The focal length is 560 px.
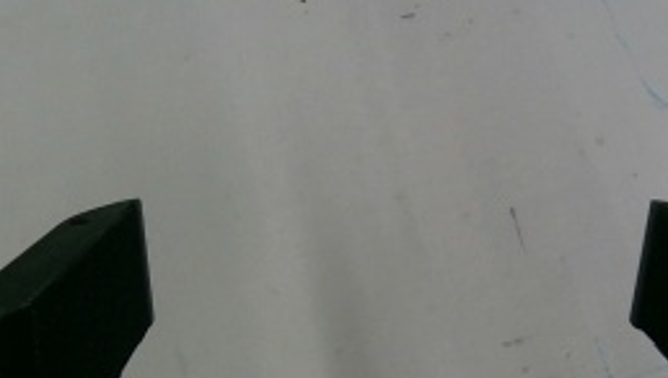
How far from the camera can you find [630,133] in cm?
20.6

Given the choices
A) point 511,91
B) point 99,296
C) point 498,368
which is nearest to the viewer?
point 99,296

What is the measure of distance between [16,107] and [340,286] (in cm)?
14.1

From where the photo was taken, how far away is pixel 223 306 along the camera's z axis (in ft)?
0.644

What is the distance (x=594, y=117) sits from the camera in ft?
0.683

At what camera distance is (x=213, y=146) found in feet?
0.688

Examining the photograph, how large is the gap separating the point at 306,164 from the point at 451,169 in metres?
0.053

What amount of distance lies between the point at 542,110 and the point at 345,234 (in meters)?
0.087

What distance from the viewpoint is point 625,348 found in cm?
18.9

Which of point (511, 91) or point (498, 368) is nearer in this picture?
point (498, 368)

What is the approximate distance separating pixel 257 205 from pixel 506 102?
10.0 centimetres

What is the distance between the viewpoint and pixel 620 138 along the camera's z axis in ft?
0.677

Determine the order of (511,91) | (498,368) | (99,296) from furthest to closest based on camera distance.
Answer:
(511,91), (498,368), (99,296)

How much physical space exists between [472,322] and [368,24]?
0.118 meters

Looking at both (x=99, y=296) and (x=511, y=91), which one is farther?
(x=511, y=91)

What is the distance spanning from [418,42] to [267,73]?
0.193 feet

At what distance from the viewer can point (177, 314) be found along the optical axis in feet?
0.643

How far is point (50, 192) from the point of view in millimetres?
208

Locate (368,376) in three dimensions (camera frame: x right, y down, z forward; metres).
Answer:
(0.012, 0.063, 0.189)

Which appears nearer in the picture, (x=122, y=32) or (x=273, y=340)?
(x=273, y=340)

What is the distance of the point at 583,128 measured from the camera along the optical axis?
207mm

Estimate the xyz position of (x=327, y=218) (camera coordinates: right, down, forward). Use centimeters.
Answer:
(-0.2, 1.1, 20.2)

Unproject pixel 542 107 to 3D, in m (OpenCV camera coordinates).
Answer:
(0.078, -0.030, 0.210)
